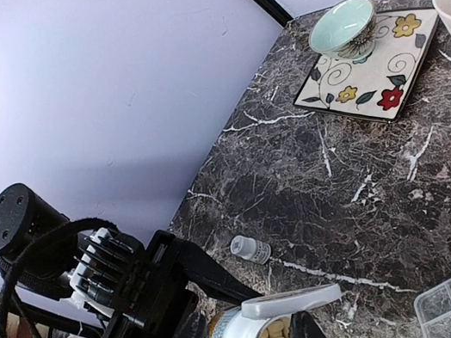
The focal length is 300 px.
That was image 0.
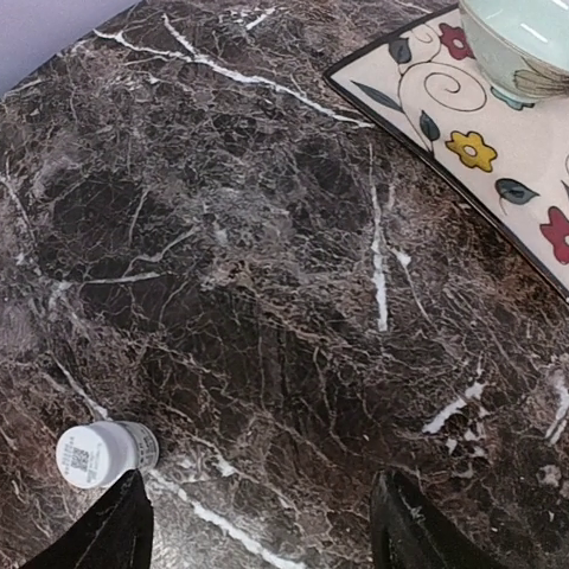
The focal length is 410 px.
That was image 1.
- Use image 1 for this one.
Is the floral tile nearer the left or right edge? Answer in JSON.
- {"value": "right"}
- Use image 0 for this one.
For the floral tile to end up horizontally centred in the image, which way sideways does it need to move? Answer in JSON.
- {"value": "left"}
